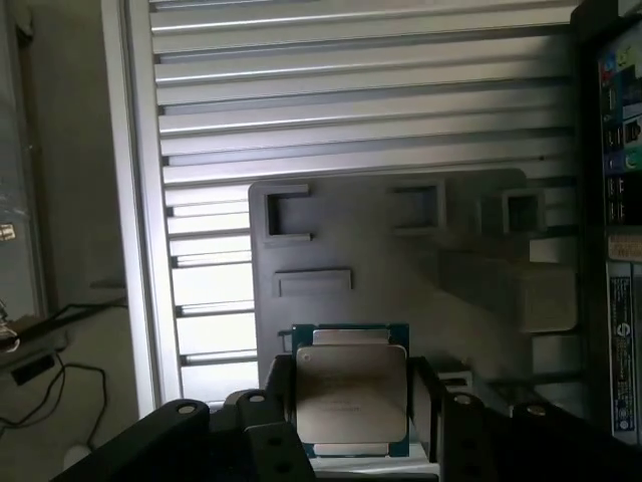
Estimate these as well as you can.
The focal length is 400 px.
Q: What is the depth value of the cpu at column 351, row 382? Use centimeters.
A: 13.7 centimeters
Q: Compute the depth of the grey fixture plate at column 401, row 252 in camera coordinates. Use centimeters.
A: 30.1 centimeters
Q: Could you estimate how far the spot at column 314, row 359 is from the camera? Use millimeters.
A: 138 millimeters
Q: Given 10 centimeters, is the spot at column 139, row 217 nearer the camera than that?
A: no
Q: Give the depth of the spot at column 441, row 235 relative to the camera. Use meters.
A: 0.300 meters
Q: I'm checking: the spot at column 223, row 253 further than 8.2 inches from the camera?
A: yes
